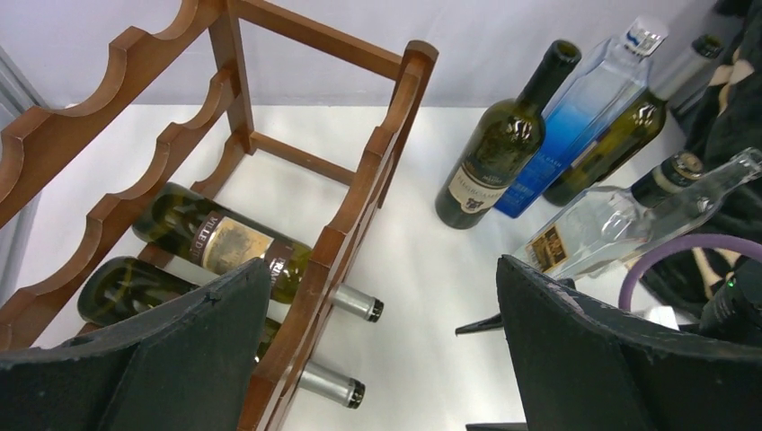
Name the object, the wine bottle at (128, 286) or the wine rack at (48, 135), that is farther from the gripper's fingertips.

wine bottle

one word, left or right: which side of the wine rack at (48, 135) is the blue bottle at (598, 92) on in the picture?

right

If the blue bottle at (598, 92) were pushed to the wine rack at (48, 135), would it move closer to the viewer or farther from the viewer?

closer

